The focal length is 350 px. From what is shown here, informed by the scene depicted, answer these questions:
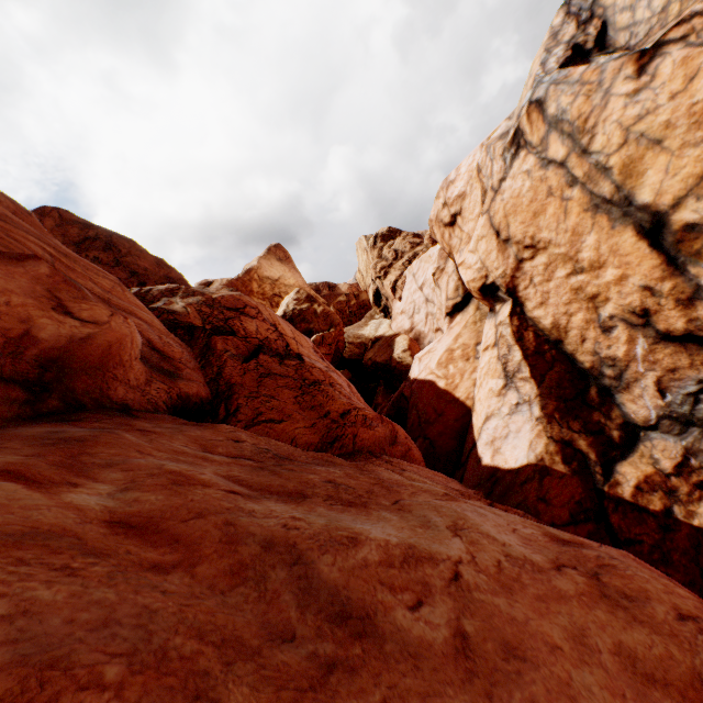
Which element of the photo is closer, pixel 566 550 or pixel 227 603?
pixel 227 603

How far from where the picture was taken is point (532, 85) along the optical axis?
1402 centimetres

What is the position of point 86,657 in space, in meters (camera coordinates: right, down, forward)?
(-1.68, 1.93, 2.22)

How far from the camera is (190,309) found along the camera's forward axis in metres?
18.8

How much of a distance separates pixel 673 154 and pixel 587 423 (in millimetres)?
9325

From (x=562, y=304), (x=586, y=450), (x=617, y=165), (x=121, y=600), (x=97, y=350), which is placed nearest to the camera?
(x=121, y=600)

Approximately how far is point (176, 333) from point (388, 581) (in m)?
16.4

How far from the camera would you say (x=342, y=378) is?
2212 cm

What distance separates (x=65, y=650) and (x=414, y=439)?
1953 cm

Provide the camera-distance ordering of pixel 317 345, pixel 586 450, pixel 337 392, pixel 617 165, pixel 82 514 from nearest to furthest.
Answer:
pixel 82 514 < pixel 617 165 < pixel 586 450 < pixel 337 392 < pixel 317 345

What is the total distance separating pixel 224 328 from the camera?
18797 millimetres

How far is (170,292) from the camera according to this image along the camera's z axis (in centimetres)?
2027

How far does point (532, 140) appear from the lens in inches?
549

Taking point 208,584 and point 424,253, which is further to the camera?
point 424,253

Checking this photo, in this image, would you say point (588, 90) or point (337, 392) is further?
point (337, 392)

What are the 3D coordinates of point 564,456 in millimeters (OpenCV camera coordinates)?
(7899, 3898, 13062)

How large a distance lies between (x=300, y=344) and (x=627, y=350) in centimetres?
1722

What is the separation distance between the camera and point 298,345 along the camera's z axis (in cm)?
2306

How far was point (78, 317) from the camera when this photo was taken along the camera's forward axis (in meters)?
9.04

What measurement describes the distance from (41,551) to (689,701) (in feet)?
22.7

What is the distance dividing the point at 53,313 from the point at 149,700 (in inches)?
370

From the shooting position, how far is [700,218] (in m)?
10.2

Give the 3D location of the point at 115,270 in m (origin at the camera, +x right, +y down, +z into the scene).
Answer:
(-21.51, -7.37, 32.09)
